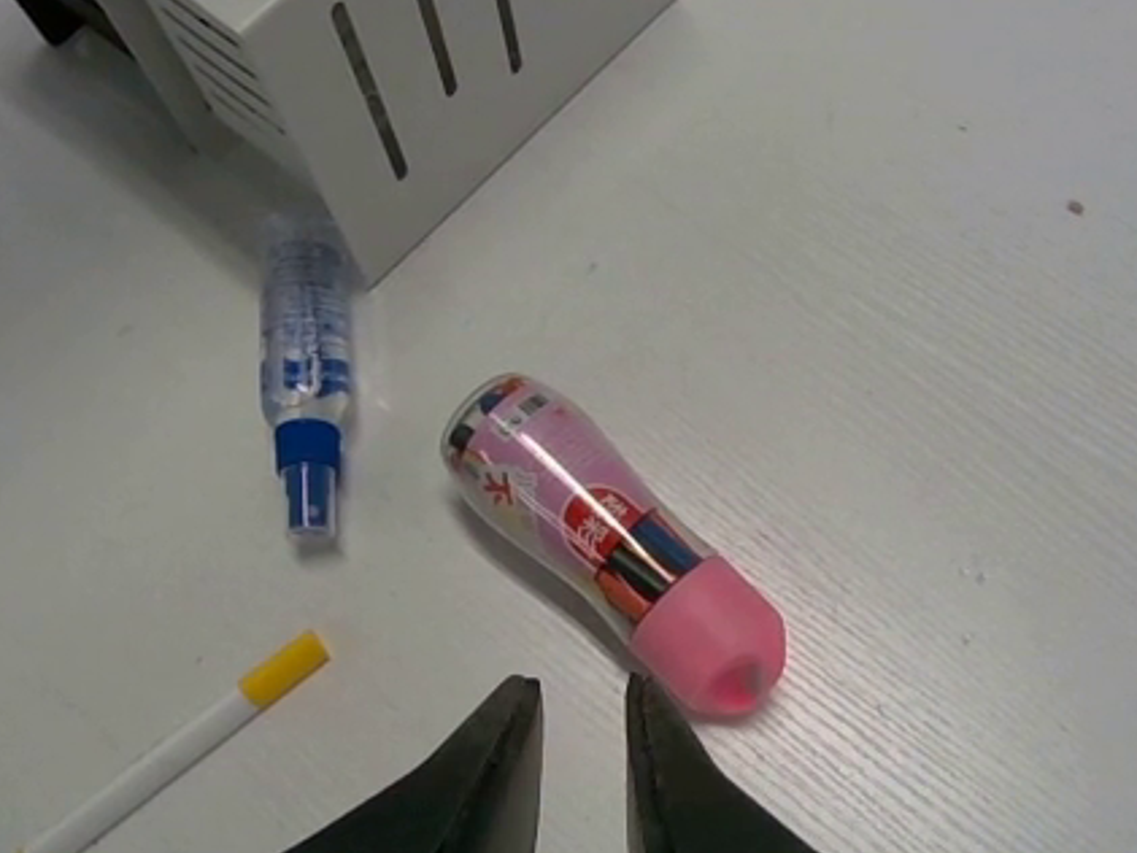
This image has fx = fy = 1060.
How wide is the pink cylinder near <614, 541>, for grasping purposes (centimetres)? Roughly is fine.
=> 4 cm
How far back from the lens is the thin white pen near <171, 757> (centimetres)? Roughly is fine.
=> 36 cm
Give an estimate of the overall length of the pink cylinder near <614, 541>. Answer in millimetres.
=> 136 mm
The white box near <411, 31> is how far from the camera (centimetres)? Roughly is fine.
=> 35 cm
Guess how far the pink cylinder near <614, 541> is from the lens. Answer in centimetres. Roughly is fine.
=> 33 cm
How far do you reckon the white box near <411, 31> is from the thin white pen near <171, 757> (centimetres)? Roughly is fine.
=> 26 cm
